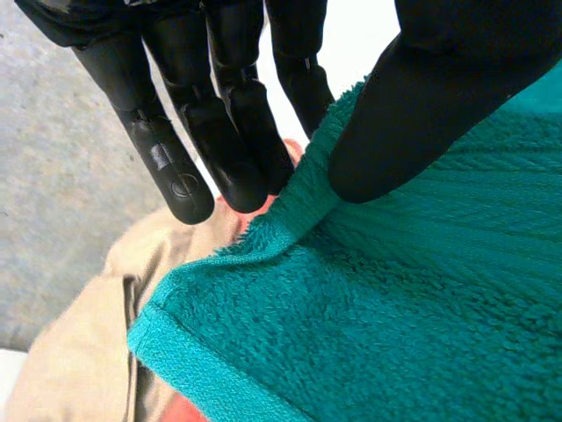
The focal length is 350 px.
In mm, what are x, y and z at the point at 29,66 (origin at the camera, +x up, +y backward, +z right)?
(212, -492, -363)

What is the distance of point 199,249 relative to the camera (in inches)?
11.00

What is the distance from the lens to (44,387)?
28.8cm

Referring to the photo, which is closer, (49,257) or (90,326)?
(90,326)

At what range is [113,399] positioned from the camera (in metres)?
0.25

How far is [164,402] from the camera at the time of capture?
0.24 metres

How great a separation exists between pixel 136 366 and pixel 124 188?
0.40 meters

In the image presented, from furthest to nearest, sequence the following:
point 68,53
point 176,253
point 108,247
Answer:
point 108,247, point 68,53, point 176,253

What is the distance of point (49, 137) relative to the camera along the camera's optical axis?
1.706 ft

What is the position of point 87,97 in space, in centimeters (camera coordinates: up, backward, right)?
(18.2, -53.2, -30.3)

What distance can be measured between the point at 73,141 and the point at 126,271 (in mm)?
358

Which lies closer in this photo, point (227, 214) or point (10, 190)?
point (227, 214)

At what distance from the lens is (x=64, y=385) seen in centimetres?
27.9

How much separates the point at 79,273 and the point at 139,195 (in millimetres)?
164

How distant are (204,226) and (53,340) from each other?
0.573 ft

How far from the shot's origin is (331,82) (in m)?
0.33

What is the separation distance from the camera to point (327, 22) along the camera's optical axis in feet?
1.31

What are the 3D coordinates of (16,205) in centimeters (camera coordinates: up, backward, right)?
(1.3, -51.8, -40.3)

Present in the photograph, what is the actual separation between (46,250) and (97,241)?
74 millimetres

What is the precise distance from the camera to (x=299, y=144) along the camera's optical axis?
315 mm

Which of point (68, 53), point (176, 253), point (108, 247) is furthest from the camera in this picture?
point (108, 247)

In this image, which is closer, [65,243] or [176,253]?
[176,253]

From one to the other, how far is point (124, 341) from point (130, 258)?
0.07 metres
